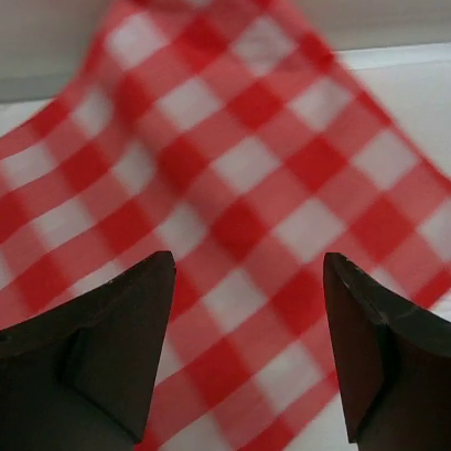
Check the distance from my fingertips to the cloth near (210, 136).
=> About 7.2 in
